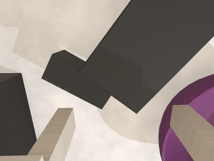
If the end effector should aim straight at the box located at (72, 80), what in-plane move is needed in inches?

Shift it 1.9 inches left and 0.5 inches up.

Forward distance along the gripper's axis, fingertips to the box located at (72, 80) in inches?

1.9 inches along the approach axis.

